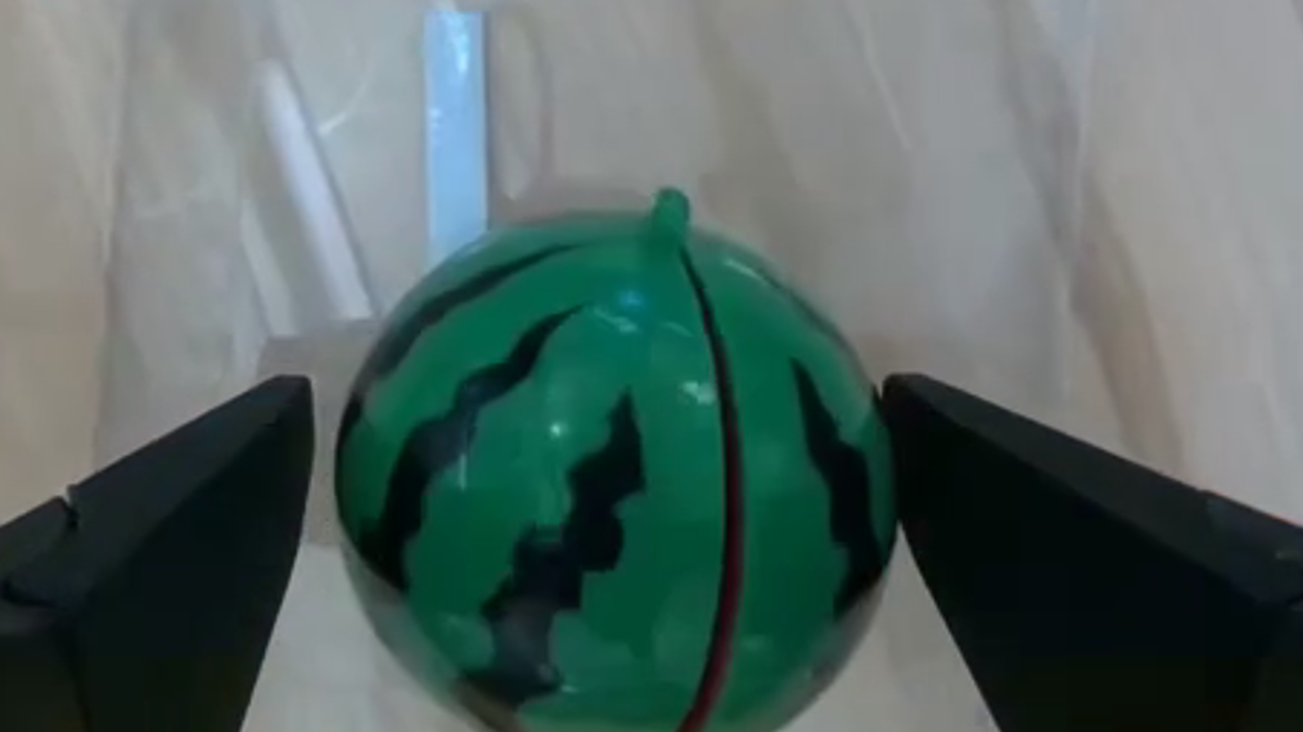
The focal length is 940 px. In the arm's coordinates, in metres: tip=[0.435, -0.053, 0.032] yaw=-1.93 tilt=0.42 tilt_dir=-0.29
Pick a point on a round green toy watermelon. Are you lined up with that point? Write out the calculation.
Round green toy watermelon: at (612, 456)
Spot straight below the gripper: (606, 425)
Gap right in the picture ≈ -0.001 m
Gap up in the picture ≈ 0.000 m
Picture right, in the arm's axes = (cos(yaw), sin(yaw)) = (cos(-1.93), sin(-1.93)) = (-0.352, -0.936)
Picture up, in the arm's axes = (-sin(yaw), cos(yaw)) = (0.936, -0.352)
Move = gap right × picture right + gap up × picture up = -0.001 × (-0.352, -0.936) + 0.000 × (0.936, -0.352) = (0.000, 0.001) m
New position = tip + move = (0.435, -0.053) + (0.000, 0.001) = (0.435, -0.052) m
Distance to move = √(0.000² + 0.001²) = 0.001 m
Lined up (within 0.02 m)? 0.001 < 0.02, so yes
